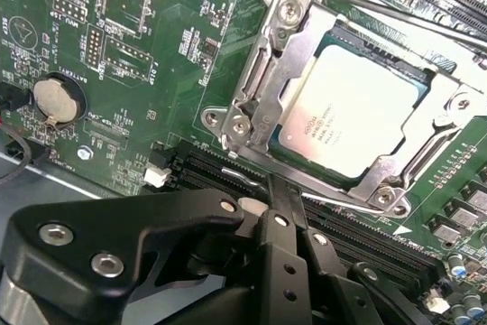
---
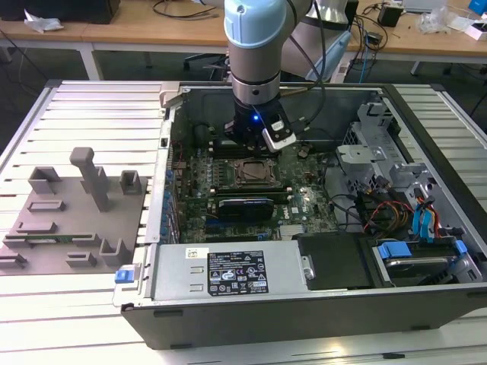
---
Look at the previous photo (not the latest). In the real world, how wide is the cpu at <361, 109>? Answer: approximately 4.5 cm
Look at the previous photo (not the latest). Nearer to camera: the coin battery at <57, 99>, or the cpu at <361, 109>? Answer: the cpu
